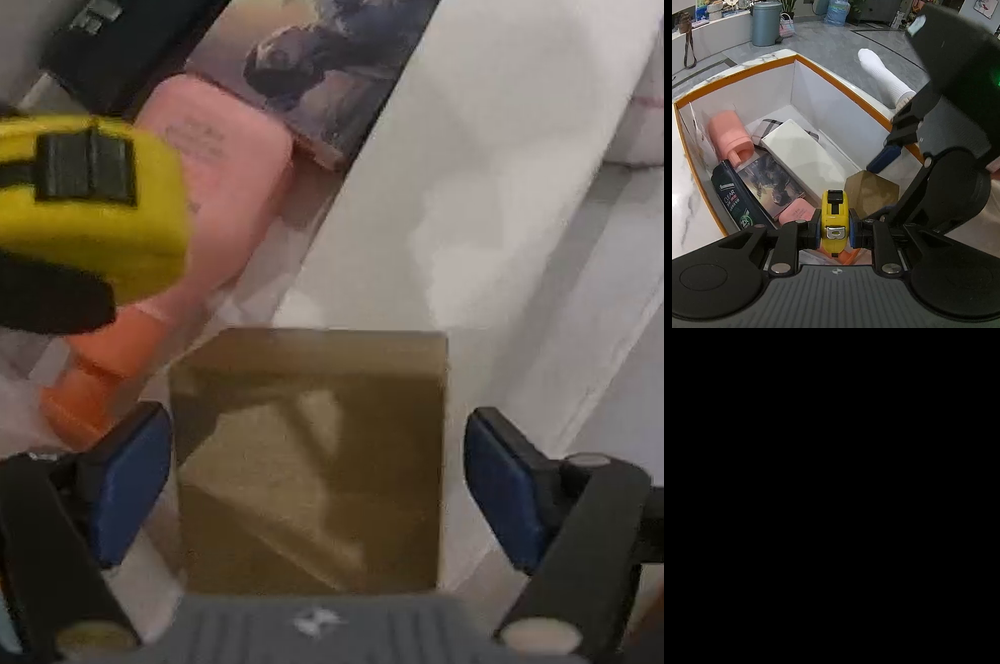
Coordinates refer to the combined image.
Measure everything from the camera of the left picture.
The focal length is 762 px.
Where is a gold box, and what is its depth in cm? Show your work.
Position in the image: (313, 462)
Endpoints: (175, 459), (442, 468)
Size in the image = sqrt((442 - 175)^2 + (468 - 459)^2) = 267 px
Physical size ≈ 4.7 cm
Distance = focal length * physical size / size in the image = 762 * 4.7 / 267 = 13.4 cm
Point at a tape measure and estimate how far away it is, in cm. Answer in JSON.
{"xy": [50, 195], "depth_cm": 10.3}
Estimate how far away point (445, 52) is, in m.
0.20
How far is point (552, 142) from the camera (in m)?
0.20
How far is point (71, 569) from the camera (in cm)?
6.7
